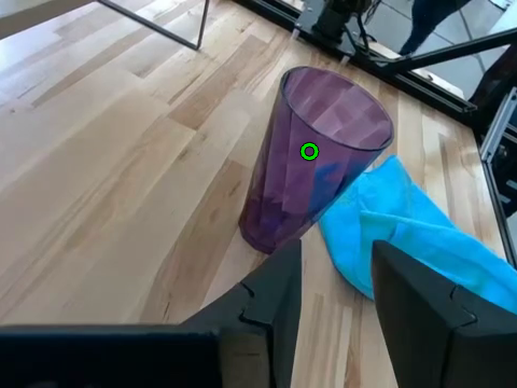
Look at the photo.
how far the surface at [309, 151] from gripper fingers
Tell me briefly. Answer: Around 13.5 centimetres, I'd say.
